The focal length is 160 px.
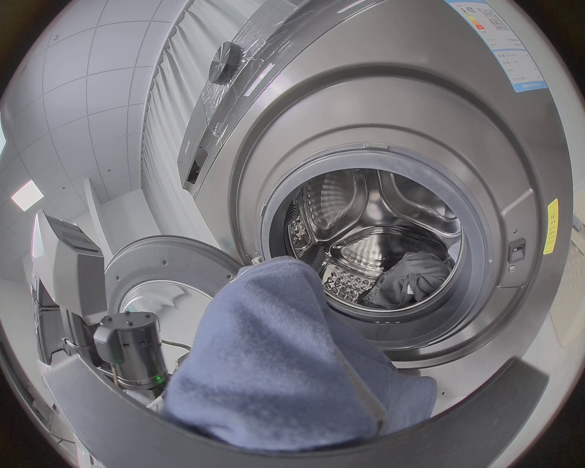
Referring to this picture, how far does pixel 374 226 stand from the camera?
43.6cm

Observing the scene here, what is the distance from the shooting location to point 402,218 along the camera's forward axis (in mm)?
359

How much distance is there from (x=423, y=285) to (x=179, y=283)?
1.481 ft

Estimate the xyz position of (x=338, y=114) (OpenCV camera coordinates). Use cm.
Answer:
(4.1, -10.9, 12.0)

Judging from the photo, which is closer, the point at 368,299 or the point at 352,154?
the point at 352,154

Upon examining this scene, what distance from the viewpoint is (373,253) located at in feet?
1.616

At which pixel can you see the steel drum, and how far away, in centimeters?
(366, 244), 48.9 centimeters

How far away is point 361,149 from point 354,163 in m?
0.014

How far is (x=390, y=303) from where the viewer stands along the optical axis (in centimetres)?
27.1

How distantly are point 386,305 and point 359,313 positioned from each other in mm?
61

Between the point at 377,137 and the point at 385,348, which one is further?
the point at 385,348

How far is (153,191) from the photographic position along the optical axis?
79.30 inches

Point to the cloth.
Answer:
[274,353]

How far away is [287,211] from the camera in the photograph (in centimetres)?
26.3

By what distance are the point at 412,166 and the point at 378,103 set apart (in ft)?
0.196

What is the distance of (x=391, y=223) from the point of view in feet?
1.331

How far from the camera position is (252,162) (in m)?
0.201

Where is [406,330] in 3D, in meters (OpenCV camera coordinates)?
(0.193, 0.165, 0.206)

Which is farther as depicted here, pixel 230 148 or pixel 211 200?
pixel 211 200
